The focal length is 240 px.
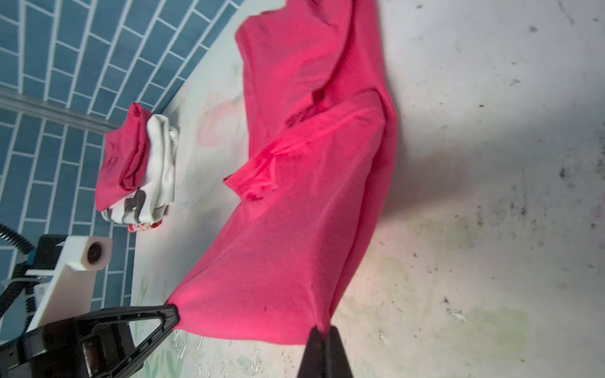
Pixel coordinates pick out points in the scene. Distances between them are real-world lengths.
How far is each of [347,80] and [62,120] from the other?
0.857 metres

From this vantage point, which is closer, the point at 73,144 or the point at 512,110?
the point at 512,110

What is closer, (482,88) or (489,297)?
(489,297)

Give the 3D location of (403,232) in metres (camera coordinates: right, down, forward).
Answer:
(0.080, 0.033, 0.182)

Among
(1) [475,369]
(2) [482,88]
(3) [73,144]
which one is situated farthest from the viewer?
(3) [73,144]

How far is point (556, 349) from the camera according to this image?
114 mm

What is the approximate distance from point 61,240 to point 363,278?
270 mm

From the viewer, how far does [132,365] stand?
0.204 meters

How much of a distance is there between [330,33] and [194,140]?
14.37 inches

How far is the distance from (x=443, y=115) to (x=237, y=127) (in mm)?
306

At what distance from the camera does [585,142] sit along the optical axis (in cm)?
12.1

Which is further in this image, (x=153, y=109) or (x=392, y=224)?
(x=153, y=109)

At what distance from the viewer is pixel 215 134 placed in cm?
45.0

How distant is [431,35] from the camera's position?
194 millimetres

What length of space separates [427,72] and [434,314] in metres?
0.174

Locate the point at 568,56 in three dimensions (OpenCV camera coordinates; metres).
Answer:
(0.157, -0.074, 0.133)

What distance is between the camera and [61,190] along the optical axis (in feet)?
2.264

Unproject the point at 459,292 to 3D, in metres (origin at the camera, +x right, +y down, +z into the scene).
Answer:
(0.105, 0.065, 0.150)

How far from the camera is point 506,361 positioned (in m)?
0.126

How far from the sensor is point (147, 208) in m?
0.535

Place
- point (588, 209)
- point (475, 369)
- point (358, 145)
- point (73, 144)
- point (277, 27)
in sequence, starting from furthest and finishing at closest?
point (73, 144), point (277, 27), point (358, 145), point (475, 369), point (588, 209)

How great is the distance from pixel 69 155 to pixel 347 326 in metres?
0.879

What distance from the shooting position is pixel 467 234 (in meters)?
0.152
